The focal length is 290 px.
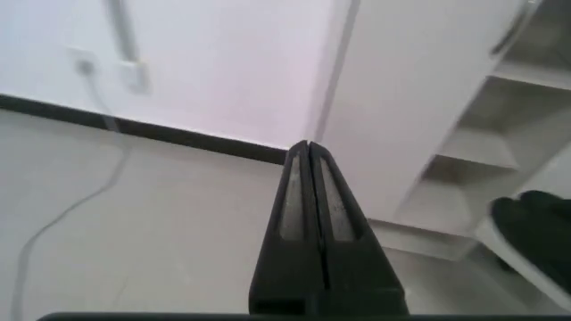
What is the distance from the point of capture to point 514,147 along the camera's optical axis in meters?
0.61

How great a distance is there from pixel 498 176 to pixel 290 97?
0.52m

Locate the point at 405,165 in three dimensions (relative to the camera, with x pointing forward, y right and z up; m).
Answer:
(0.571, 0.239, -0.001)

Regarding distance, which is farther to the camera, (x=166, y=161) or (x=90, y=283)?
(x=166, y=161)

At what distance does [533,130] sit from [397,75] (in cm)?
35.0

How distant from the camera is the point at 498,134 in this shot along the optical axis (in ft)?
2.20

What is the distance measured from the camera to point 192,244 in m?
0.74

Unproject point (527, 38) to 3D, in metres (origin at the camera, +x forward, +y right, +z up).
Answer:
(0.615, 0.522, 0.269)

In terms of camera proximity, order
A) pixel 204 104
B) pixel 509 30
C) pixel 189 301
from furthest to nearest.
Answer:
1. pixel 204 104
2. pixel 189 301
3. pixel 509 30

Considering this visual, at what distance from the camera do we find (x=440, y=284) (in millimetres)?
753

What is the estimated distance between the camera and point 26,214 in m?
0.74

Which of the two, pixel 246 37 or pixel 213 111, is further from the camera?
pixel 213 111

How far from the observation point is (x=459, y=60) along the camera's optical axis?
1.367 ft

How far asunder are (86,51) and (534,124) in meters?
1.06

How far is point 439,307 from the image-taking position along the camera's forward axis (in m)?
0.71

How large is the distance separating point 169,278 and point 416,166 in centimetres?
59.6

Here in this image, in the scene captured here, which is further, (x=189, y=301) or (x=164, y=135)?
(x=164, y=135)

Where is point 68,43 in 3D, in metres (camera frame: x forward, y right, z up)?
(0.763, -0.566, 0.321)

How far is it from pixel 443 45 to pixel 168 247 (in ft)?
2.33

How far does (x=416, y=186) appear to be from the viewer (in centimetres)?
78.1

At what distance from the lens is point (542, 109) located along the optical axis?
1.841 ft

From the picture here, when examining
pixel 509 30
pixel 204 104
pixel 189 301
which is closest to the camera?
pixel 509 30

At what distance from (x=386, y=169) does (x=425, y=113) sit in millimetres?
142
